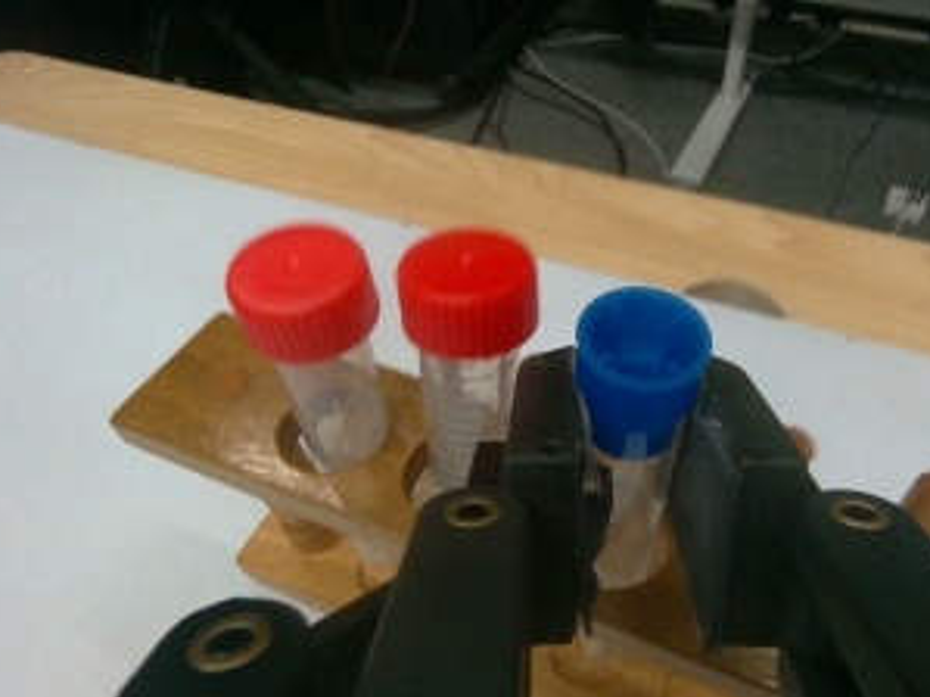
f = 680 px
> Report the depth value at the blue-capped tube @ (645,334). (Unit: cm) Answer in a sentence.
The z-distance from the camera to the blue-capped tube @ (645,334) is 8.5 cm.
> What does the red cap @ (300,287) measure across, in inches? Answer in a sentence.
The true width of the red cap @ (300,287) is 0.8 in.
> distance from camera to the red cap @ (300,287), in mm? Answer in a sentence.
Seen from the camera, the red cap @ (300,287) lies at a depth of 97 mm.
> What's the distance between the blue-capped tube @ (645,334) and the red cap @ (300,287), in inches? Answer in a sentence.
The Euclidean distance from the blue-capped tube @ (645,334) to the red cap @ (300,287) measures 2.0 in.
